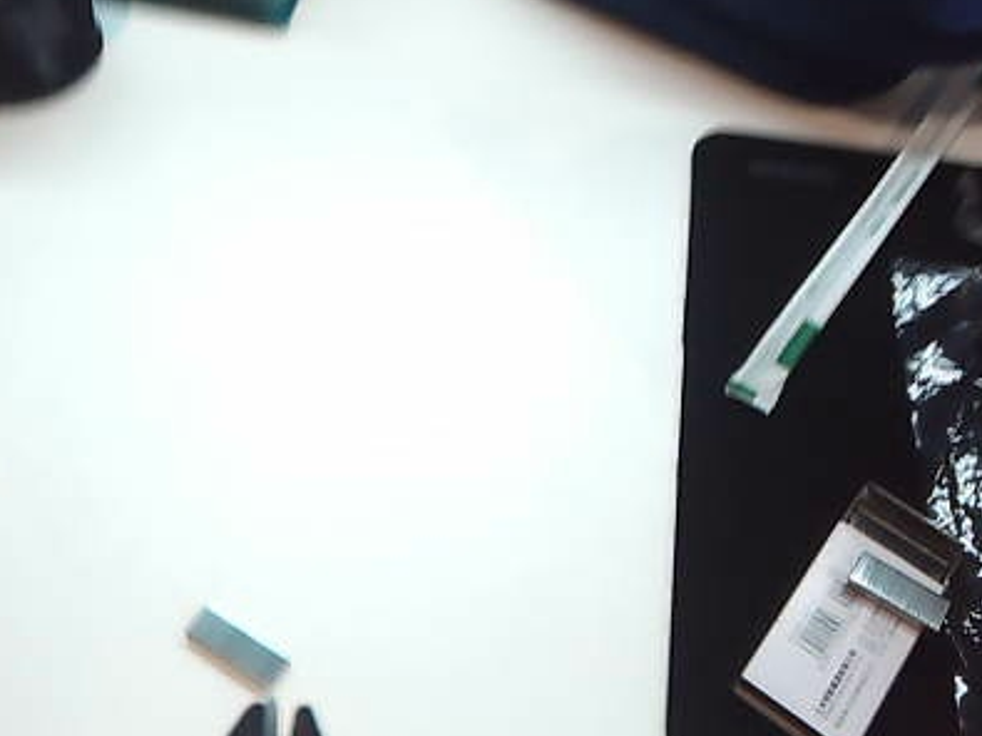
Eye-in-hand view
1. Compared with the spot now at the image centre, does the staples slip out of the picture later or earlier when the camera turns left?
later
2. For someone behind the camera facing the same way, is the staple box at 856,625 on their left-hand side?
no
